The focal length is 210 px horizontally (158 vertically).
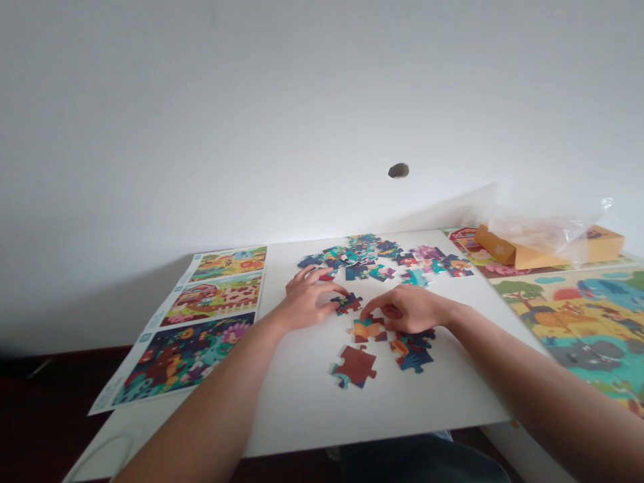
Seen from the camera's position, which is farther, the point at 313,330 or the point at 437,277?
the point at 437,277

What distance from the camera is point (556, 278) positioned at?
1.019 feet

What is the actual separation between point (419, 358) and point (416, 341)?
0.026 m

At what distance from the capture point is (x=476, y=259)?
1.280 ft

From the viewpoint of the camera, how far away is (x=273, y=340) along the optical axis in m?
0.295

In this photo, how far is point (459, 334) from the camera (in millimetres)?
232

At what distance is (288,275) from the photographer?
46.1 centimetres

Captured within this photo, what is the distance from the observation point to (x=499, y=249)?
1.216ft

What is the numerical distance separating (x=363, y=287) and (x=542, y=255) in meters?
0.350

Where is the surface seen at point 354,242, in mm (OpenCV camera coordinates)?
(84, 2, 523)

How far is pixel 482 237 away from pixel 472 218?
0.278 feet

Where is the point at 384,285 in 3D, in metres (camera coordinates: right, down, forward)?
(0.119, 0.110, 0.386)

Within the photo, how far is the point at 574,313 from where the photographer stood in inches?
10.07

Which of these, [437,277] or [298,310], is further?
[437,277]

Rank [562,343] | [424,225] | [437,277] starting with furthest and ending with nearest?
[424,225], [437,277], [562,343]

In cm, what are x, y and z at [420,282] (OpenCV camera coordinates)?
(18.7, 10.4, 37.1)

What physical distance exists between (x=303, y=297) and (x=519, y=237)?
1.337 ft

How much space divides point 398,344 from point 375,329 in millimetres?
42

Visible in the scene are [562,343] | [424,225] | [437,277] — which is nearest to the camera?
[562,343]

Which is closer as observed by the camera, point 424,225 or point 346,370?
point 346,370

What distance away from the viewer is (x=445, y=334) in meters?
0.279

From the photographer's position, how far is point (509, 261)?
34.5cm

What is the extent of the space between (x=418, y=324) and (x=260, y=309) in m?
0.267
